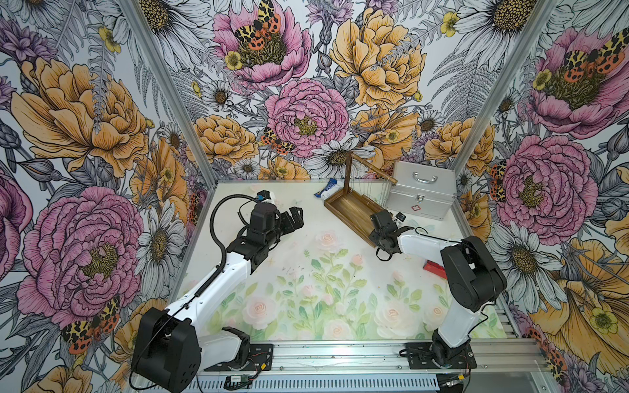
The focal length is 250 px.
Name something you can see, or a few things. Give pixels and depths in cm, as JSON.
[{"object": "aluminium front rail", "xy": [302, 357], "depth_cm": 76.9}]
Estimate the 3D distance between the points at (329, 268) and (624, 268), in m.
0.77
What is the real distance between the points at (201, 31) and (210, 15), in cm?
6.0
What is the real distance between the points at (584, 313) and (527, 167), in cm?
43.7
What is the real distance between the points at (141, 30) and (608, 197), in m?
1.33
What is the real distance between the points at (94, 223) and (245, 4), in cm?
73.5
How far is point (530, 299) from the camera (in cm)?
80.3
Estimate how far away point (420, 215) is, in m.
1.09
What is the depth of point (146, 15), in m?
0.75
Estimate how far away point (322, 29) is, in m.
0.79
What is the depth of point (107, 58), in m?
0.66
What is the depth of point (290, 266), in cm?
95.6
